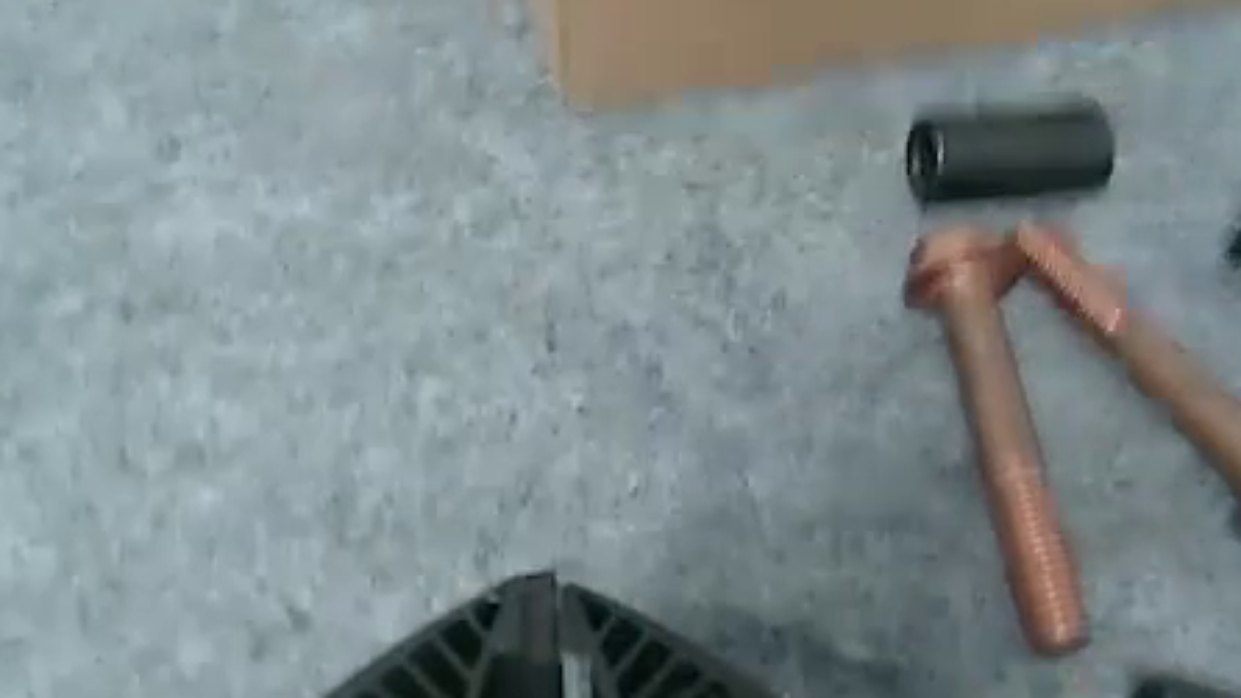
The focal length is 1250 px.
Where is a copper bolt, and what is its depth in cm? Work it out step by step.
Pixel: (961, 271)
Endpoints: (953, 232), (1031, 647)
Apparent size = sqrt((1031 - 953)**2 + (647 - 232)**2) = 422 px
Actual size ~ 7.1 cm
Distance = focal length * actual size / apparent size = 1250 * 7.1 / 422 = 21.0 cm
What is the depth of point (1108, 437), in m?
0.215
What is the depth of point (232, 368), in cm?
21.5
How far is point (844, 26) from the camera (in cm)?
23.9
